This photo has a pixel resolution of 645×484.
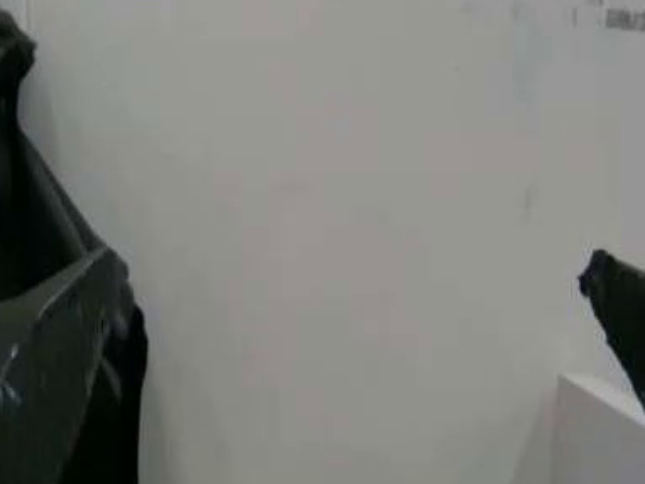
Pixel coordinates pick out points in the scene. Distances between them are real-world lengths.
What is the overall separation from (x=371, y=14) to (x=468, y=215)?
151mm

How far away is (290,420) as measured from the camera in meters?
0.47

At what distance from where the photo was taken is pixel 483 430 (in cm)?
48.7

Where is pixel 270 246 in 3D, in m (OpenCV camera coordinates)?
(-0.045, 0.003, 0.457)

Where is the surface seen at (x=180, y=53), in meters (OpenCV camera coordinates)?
(-0.116, -0.114, 0.442)

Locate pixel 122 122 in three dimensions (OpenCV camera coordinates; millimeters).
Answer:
(-162, -72, 438)

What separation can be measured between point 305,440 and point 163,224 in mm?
182

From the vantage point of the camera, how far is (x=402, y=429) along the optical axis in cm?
47.8

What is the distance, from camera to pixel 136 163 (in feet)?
1.45

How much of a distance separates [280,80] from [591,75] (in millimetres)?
269

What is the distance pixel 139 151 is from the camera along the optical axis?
44.1cm

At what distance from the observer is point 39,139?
43.1 cm

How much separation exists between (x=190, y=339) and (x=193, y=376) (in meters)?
0.02

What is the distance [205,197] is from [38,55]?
15.7 centimetres

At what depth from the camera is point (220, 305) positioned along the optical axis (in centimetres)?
45.4

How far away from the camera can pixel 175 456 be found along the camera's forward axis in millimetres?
454

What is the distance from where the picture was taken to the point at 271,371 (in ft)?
1.51

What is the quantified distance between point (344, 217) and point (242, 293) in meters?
0.10
